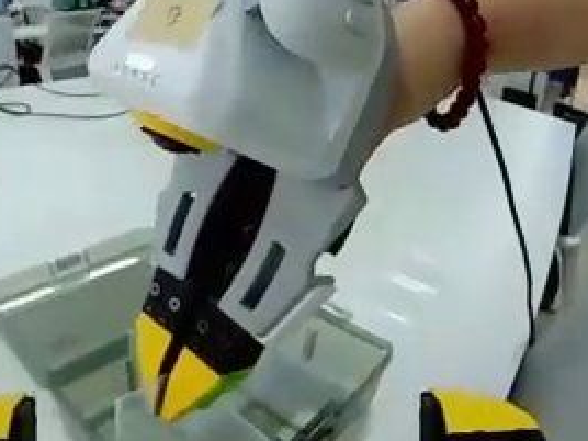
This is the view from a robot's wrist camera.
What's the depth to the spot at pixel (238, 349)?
The camera is 16.3 cm from the spot at pixel (238, 349).
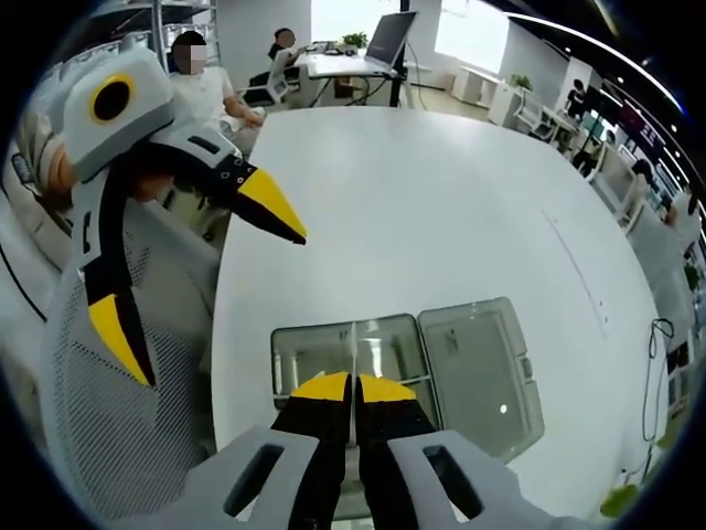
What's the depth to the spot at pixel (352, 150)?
The camera is 40.2 cm from the spot at pixel (352, 150).
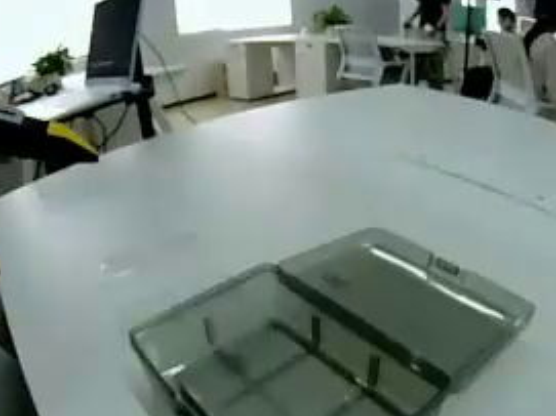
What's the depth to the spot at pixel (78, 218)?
The camera is 55.5 cm from the spot at pixel (78, 218).
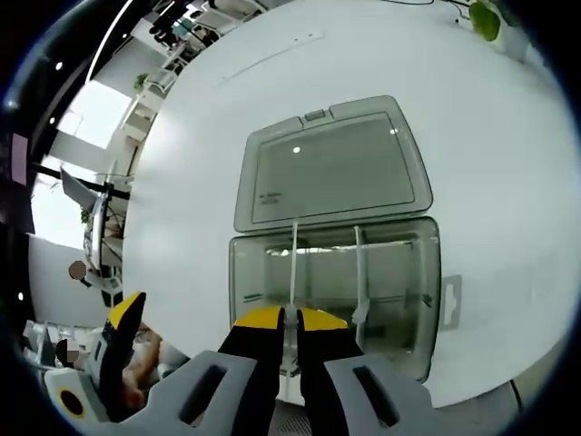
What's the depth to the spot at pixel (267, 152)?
The camera is 19.1 cm from the spot at pixel (267, 152).
